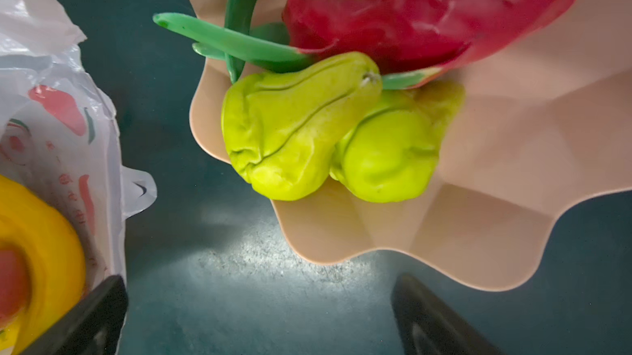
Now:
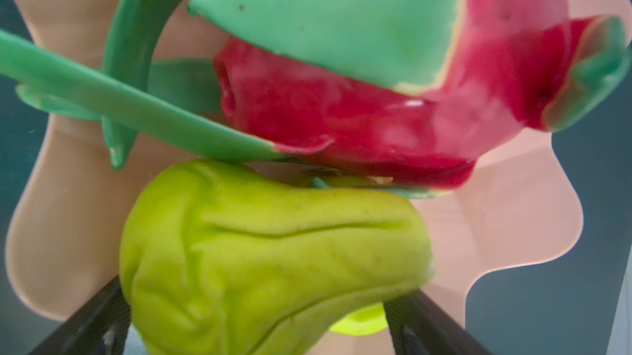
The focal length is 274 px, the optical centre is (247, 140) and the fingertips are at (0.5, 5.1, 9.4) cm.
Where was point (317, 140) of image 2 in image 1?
[325, 43]
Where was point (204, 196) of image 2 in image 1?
[259, 80]
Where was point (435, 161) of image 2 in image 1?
[425, 48]
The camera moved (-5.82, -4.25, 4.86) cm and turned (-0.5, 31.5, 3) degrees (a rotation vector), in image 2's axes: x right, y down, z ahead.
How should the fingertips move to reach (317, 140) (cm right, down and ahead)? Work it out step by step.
In image 1: (325, 43)
Lens distortion: small
With the camera's turn undone = (325, 43) rotated by (0.5, -31.5, -3) degrees = (165, 40)
Parallax in x = 165 - 317 = -152 px
Pixels from centre = 165 - 247 = -82 px
Depth = (focal length · move right - pixels from centre · move ahead) / parallax = (274 · (-5.82) - (-82) · 4.86) / (-152) = (-1594.68 - (-398.52)) / (-152) = -1196.16 / (-152) = 7.9 cm
Right of the camera = (x - centre x) · depth / focal length = (317 - 247) · 7.9 / 274 = 2.0 cm
Down from the camera = (y - centre y) · depth / focal length = (140 - 140) · 7.9 / 274 = 0.0 cm
From the fingertips = (right, down, depth) - fingertips = (2.0, 0.0, 7.9) - (0.5, 5.1, 9.4) = (1.5, -5.1, -1.5) cm
Would closing now pinch that exact spot? no
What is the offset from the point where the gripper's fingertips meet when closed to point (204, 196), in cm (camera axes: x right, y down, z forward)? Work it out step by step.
In image 1: (259, 80)
Lens distortion: small, but non-square pixels can throw off triangulation
Depth by eye ≈ 7.5 cm
Right of the camera = (x - centre x) · depth / focal length = (204 - 247) · 7.5 / 274 = -1.2 cm
Down from the camera = (y - centre y) · depth / focal length = (196 - 140) · 7.5 / 274 = 1.5 cm
From the fingertips = (right, down, depth) - fingertips = (-1.2, 1.5, 7.5) - (0.5, 5.1, 9.4) = (-1.7, -3.6, -1.9) cm
Would closing now pinch that exact spot? no
